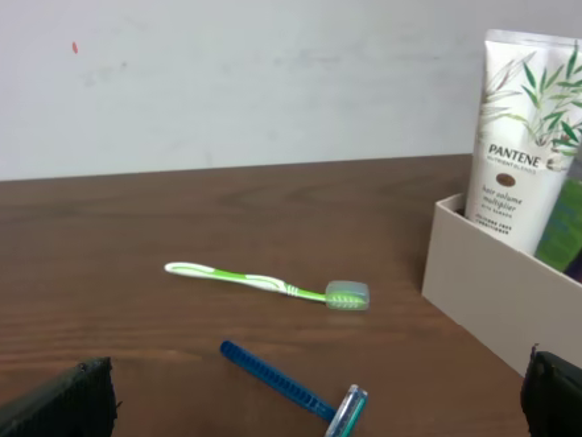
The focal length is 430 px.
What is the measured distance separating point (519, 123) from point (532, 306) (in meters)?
0.12

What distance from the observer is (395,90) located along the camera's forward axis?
22.83 inches

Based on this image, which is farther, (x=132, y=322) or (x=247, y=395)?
(x=132, y=322)

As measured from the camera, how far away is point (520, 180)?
257 millimetres

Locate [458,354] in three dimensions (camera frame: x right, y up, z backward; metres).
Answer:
(0.124, -0.101, -0.309)

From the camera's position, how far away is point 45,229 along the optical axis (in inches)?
19.08

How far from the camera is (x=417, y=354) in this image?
311mm

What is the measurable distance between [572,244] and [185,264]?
0.31 meters

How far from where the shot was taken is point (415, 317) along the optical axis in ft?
1.13

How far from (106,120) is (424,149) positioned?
1.453 ft

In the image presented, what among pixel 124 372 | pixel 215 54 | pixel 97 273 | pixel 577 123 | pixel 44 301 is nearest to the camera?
pixel 577 123

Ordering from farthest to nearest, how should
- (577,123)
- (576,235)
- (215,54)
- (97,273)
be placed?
1. (215,54)
2. (97,273)
3. (576,235)
4. (577,123)

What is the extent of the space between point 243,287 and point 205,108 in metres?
0.29

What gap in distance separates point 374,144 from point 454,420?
426mm

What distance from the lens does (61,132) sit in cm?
57.2

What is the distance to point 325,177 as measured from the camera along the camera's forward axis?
0.58 meters

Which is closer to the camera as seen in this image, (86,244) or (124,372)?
(124,372)

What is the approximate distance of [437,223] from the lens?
0.33 metres

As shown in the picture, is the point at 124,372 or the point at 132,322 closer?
the point at 124,372

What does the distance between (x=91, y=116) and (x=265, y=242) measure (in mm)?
302

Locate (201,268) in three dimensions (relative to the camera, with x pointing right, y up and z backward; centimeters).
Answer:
(-8.2, -4.6, -39.7)

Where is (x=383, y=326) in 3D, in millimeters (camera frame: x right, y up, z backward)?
(74, -86, -337)

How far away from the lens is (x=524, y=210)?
264mm
